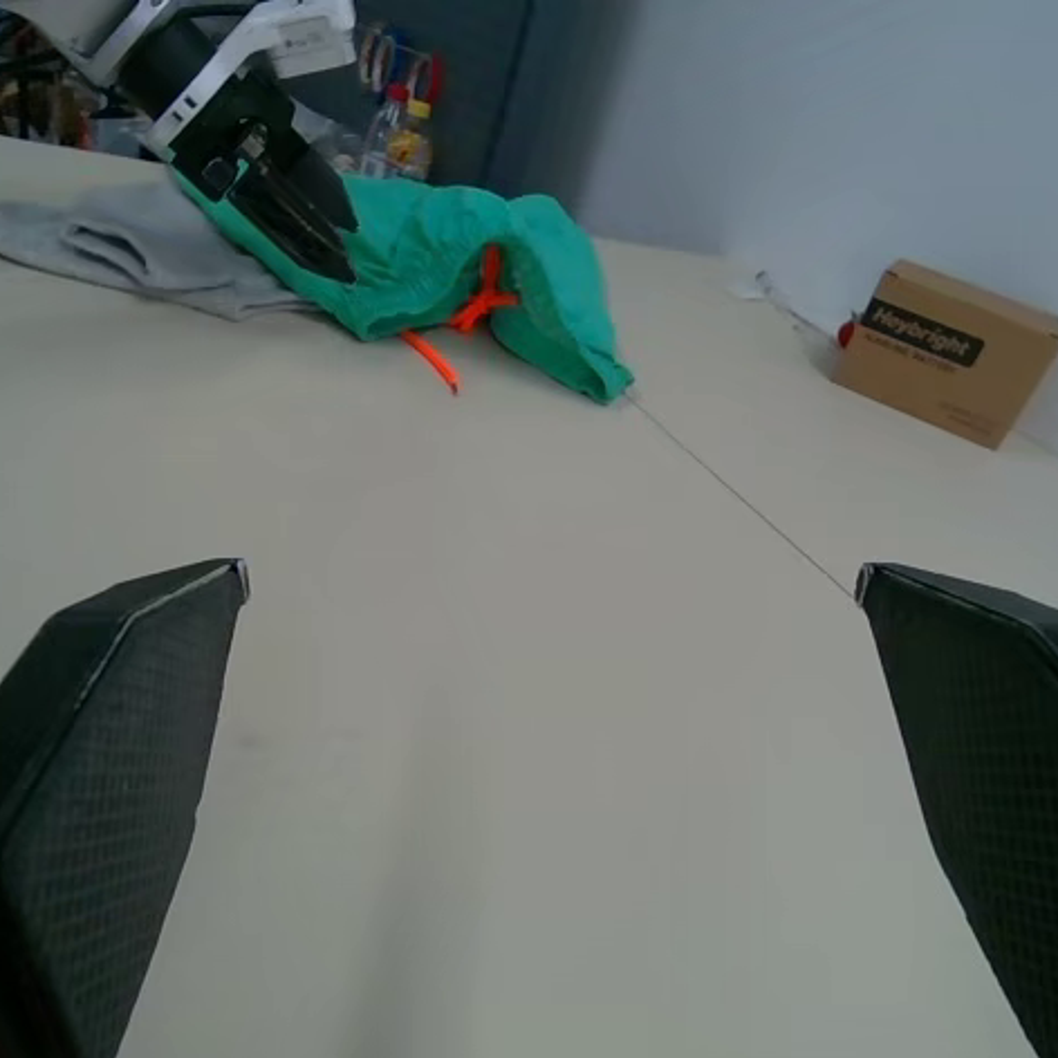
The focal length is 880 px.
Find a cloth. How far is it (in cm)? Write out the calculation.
Pixel: (418, 247)
Endpoints: (390, 334), (429, 187)
Size in the image = √((429 − 390)² + (334 − 187)²) = 152 px
Physical size ≈ 8.6 cm
Depth = focal length × physical size ÷ size in the image = 880 × 8.6 ÷ 152 = 49.8 cm
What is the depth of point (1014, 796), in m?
0.072
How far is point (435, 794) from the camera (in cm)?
22.4
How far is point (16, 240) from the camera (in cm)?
43.3
